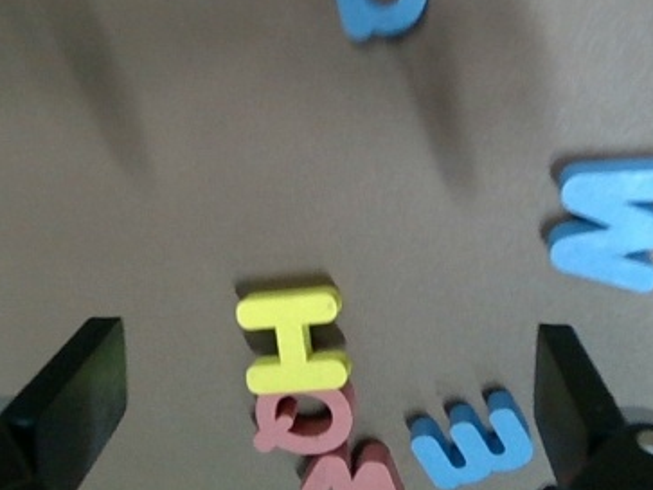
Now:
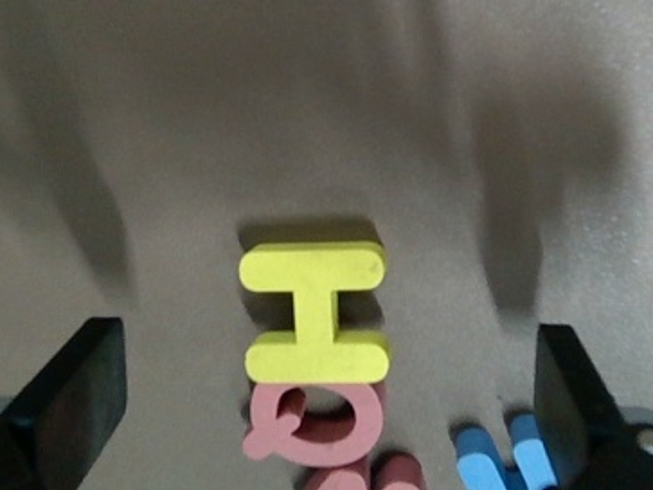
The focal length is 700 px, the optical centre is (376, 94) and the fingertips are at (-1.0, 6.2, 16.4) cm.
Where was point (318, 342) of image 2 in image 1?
[296, 362]
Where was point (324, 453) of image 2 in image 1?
[313, 443]
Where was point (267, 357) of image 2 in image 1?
[261, 375]
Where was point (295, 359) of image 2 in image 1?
[281, 375]
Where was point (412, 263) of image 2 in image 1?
[360, 299]
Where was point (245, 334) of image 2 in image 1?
[246, 359]
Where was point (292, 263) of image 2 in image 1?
[273, 307]
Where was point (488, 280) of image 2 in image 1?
[417, 308]
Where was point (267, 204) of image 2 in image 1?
[252, 265]
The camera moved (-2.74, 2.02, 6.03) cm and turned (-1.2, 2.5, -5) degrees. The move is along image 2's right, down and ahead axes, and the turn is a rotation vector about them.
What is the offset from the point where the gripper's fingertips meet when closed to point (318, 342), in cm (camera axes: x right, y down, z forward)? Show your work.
Same point in image 1: (296, 362)
Lens distortion: small
Without the rotation = (296, 362) rotated by (1.2, -2.5, 5) degrees = (243, 338)
Disparity in x = 243 − 318 = -75 px
Pixels from centre = 243 − 376 = -133 px
Depth = (focal length × move right − pixels from centre × move ahead) ÷ disparity = (700 × (-2.74) − (-133) × 6.03) ÷ (-75) = (-1918 − (-801.99)) ÷ (-75) = -1116.01 ÷ (-75) = 14.9 cm
Right of the camera = (x − centre x) × depth ÷ focal length = (318 − 376) × 14.9 ÷ 700 = -1.2 cm
Down from the camera = (y − centre y) × depth ÷ focal length = (342 − 94) × 14.9 ÷ 700 = 5.3 cm
Offset = (right, down, depth) − fingertips = (-1.2, 5.3, 14.9) − (-1.0, 6.2, 16.4) = (-0.2, -0.9, -1.5) cm
Between the fingers? maybe
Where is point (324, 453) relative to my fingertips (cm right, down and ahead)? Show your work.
Same point in image 1: (313, 443)
Lens distortion: small
Without the rotation = (313, 443) rotated by (1.2, -2.5, 5) degrees = (253, 419)
Disparity in x = 253 − 324 = -71 px
Pixels from centre = 253 − 376 = -123 px
Depth = (focal length × move right − pixels from centre × move ahead) ÷ disparity = (700 × (-2.74) − (-123) × 6.03) ÷ (-71) = (-1918 − (-741.69)) ÷ (-71) = -1176.31 ÷ (-71) = 16.6 cm
Right of the camera = (x − centre x) × depth ÷ focal length = (324 − 376) × 16.6 ÷ 700 = -1.2 cm
Down from the camera = (y − centre y) × depth ÷ focal length = (453 − 94) × 16.6 ÷ 700 = 8.5 cm
Offset = (right, down, depth) − fingertips = (-1.2, 8.5, 16.6) − (-1.0, 6.2, 16.4) = (-0.2, 2.3, 0.2) cm
Between the fingers? no
